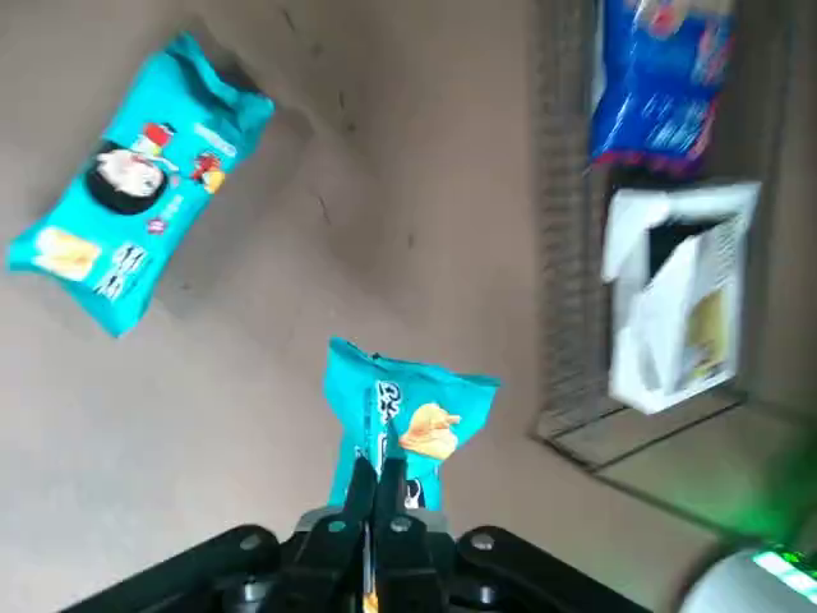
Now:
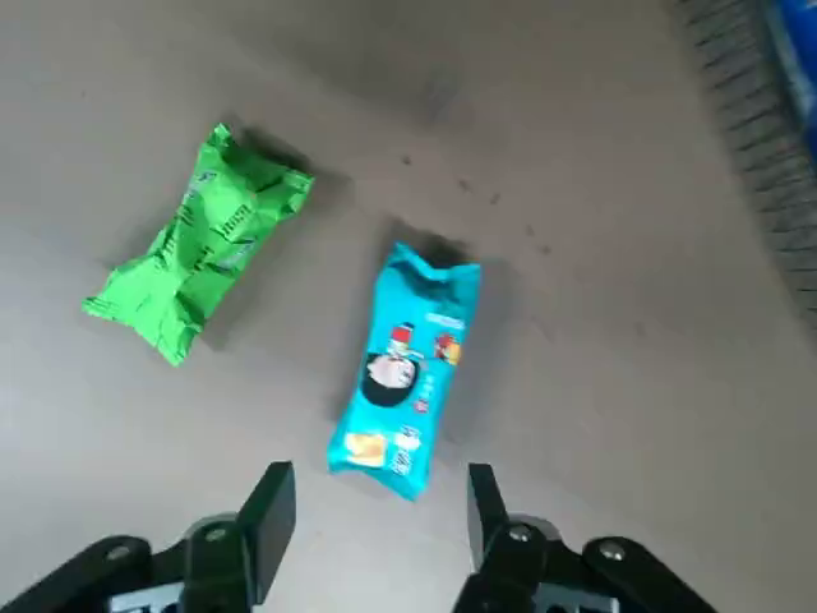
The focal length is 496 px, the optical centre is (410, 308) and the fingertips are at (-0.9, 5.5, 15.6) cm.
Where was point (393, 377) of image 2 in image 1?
[131, 181]
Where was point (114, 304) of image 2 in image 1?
out of view
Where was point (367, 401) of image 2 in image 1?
[87, 198]
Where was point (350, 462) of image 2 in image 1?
[36, 265]
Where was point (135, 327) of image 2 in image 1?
out of view
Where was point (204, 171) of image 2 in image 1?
out of view
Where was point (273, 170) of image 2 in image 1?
out of view
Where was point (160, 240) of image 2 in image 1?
out of view
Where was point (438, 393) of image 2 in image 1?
[182, 218]
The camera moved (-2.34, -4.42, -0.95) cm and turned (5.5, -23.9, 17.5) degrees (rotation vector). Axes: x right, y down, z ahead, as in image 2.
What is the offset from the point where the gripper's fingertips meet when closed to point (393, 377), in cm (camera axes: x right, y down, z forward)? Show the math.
In image 1: (131, 181)
Lens distortion: small
Corrected for the turn = (131, 181) rotated by (-5.5, 23.9, -17.5) degrees = (348, 291)
Parallax in y = 291 - 377 = -86 px
Pixels from centre = 291 - 308 = -17 px
Depth = (focal length * move down - pixels from centre * move ahead) / parallax = (496 * (-4.42) - (-17) * (-0.95)) / (-86) = (-2192.32 - 16.15) / (-86) = -2208.47 / (-86) = 25.7 cm
Right of the camera = (x - centre x) * depth / focal length = (393 - 410) * 25.7 / 496 = -0.9 cm
Down from the camera = (y - centre y) * depth / focal length = (377 - 308) * 25.7 / 496 = 3.6 cm
Offset = (right, down, depth) - fingertips = (-0.9, 3.6, 25.7) - (-0.9, 5.5, 15.6) = (0.0, -1.9, 10.1) cm
Is that point where the fingertips would close? no
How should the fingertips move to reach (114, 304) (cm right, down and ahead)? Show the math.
In image 1: out of view, so can't triangulate
Depth ≈ 24.8 cm
Right of the camera ≈ -15.0 cm
Down from the camera ≈ -0.2 cm
Offset = (right, down, depth) - fingertips = (-15.0, -0.2, 24.8) - (-0.9, 5.5, 15.6) = (-14.1, -5.7, 9.2) cm
Is that point where the fingertips would close? no
